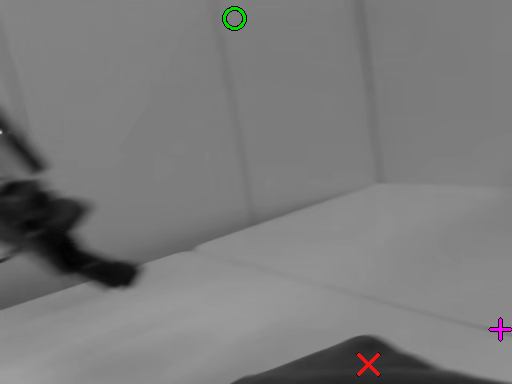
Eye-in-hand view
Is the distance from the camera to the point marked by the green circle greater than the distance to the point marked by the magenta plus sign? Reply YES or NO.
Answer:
YES
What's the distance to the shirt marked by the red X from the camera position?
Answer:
43cm
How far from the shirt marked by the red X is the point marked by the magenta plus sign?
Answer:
13cm
